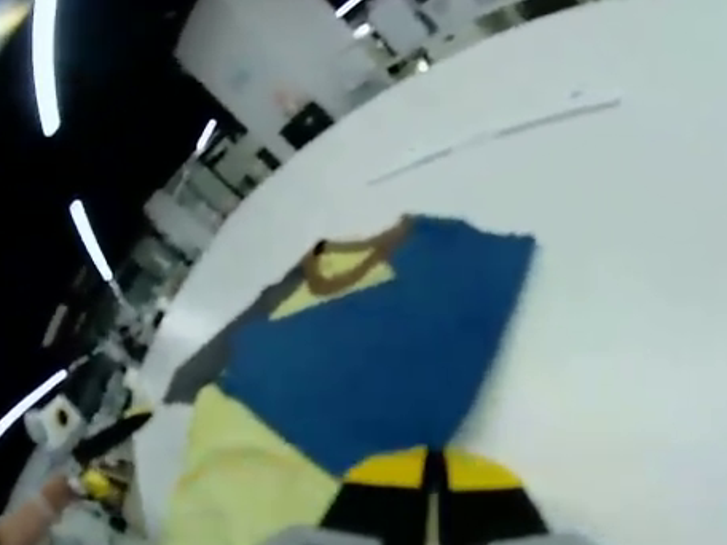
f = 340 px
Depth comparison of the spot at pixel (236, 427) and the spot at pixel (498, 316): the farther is the spot at pixel (236, 427).
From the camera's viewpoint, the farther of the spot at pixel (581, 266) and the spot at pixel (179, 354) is the spot at pixel (179, 354).
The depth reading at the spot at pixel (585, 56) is 0.28 meters.
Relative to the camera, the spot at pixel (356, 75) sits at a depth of 2.28 meters.
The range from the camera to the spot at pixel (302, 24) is 2.25 meters.
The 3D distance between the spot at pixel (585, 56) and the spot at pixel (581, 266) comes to 0.34 meters.
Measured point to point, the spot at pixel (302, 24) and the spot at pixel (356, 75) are 0.78 meters apart.
